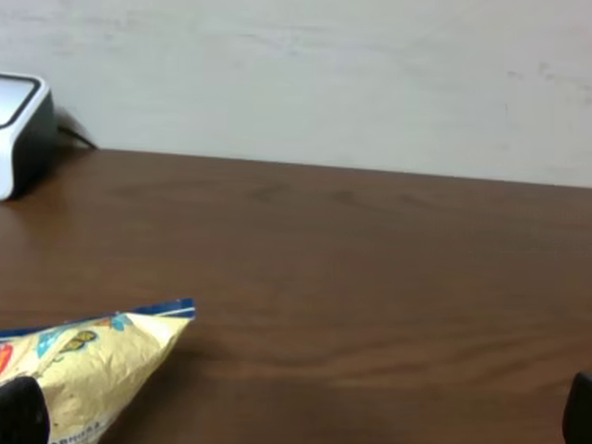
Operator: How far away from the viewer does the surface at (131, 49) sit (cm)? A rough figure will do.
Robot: That's 54 centimeters.
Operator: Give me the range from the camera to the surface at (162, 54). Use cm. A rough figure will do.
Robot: Maybe 54 centimeters.
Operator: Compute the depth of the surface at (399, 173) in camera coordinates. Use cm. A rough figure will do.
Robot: 60 centimeters or so.
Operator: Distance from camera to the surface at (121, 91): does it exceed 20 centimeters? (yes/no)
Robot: Yes
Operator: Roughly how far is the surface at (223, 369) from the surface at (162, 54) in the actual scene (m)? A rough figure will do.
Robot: roughly 0.36 meters
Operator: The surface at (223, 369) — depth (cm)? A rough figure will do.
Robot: 31 centimeters.
